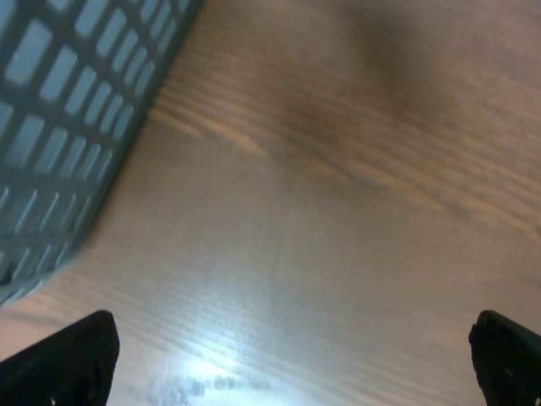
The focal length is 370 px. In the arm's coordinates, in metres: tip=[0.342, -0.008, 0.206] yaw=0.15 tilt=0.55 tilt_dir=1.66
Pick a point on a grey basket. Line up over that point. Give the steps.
Grey basket: pixel (46, 67)
Spot straight below the gripper: (280, 266)
Gap right in the picture ≈ -0.108 m
Gap up in the picture ≈ 0.101 m
Picture right, in the arm's axes = (cos(yaw), sin(yaw)) = (cos(0.15), sin(0.15)) = (0.989, 0.149)
Picture up, in the arm's axes = (-sin(yaw), cos(yaw)) = (-0.149, 0.989)
Move = gap right × picture right + gap up × picture up = -0.108 × (0.989, 0.149) + 0.101 × (-0.149, 0.989) = (-0.122, 0.084) m
Goal = tip + move = (0.342, -0.008) + (-0.122, 0.084) = (0.220, 0.076) m
Length of the move = √((-0.122)² + 0.084²) = 0.148 m
Lined up to begin with (within 0.02 m)? 0.148 ≥ 0.02, so no
